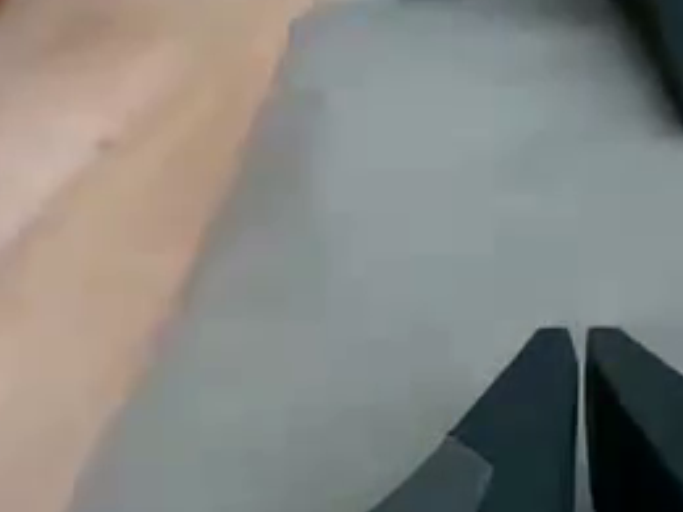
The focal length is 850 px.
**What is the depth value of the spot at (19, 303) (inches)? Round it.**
Roughly 7 in.

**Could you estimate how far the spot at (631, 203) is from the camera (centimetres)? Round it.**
16 cm or so.

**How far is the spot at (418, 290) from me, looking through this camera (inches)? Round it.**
Looks like 6 in.

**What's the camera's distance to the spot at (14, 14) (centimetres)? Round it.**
I'd say 27 cm.

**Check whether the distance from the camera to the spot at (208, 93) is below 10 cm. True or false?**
false

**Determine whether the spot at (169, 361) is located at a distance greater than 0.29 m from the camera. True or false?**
false

